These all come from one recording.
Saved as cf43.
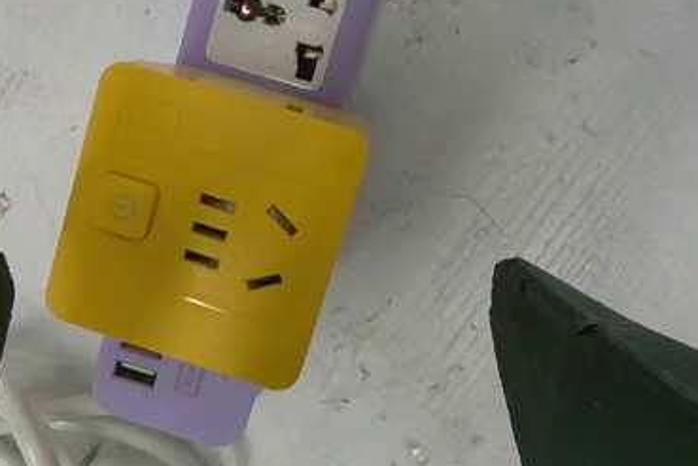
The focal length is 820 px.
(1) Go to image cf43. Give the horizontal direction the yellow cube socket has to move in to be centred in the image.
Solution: right
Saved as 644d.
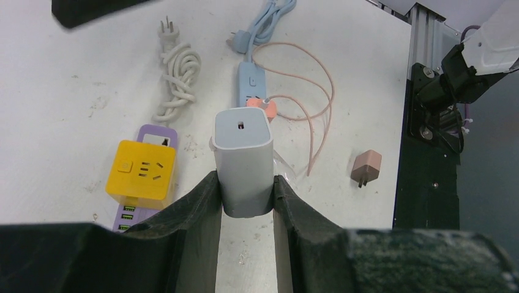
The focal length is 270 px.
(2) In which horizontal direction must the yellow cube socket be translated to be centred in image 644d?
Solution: right
